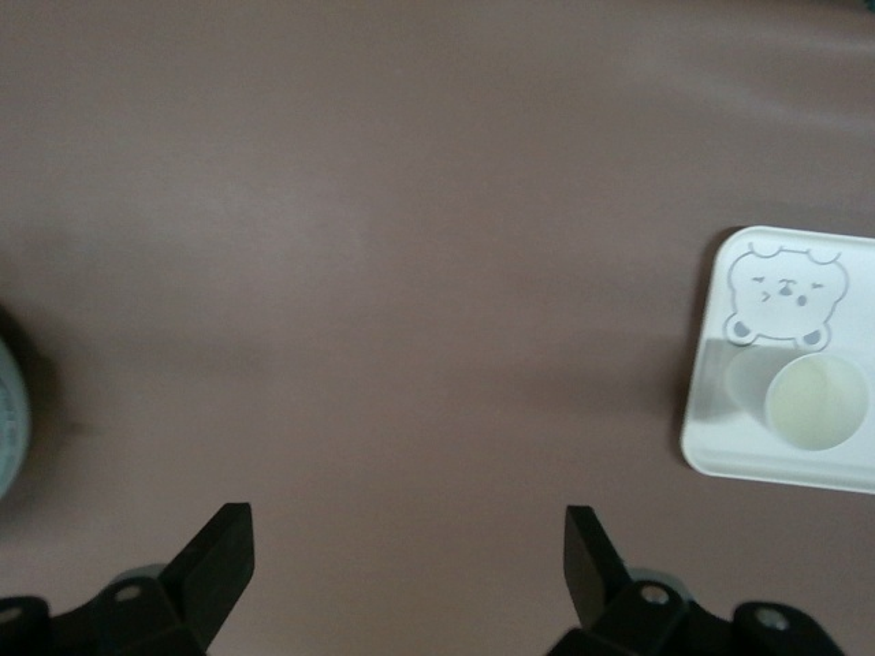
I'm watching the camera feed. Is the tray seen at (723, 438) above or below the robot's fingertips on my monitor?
In the image, the tray seen at (723, 438) is above the robot's fingertips.
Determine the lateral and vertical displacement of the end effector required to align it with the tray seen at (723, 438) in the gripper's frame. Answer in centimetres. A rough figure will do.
Move the gripper 26 cm right and 6 cm down.
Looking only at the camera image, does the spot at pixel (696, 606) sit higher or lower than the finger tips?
The spot at pixel (696, 606) is lower in the camera image.
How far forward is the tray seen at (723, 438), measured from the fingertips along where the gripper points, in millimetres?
304 mm or so.
